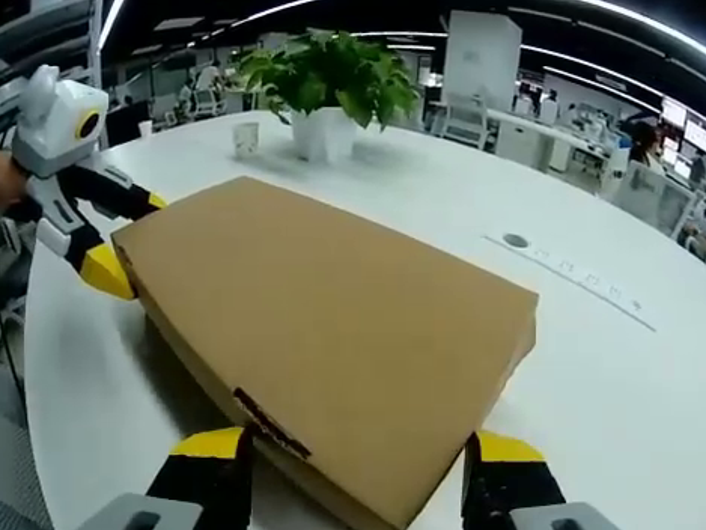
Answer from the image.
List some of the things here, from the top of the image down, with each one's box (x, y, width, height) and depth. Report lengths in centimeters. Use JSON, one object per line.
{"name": "green potted plant", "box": [238, 32, 180, 131], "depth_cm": 49.2}
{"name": "gray mesh chair", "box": [190, 89, 36, 31], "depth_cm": 426.9}
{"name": "gray mesh chair", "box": [440, 102, 48, 49], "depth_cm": 278.5}
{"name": "small cup", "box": [233, 122, 26, 36], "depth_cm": 66.2}
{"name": "white cabinet", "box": [495, 122, 56, 50], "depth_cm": 245.1}

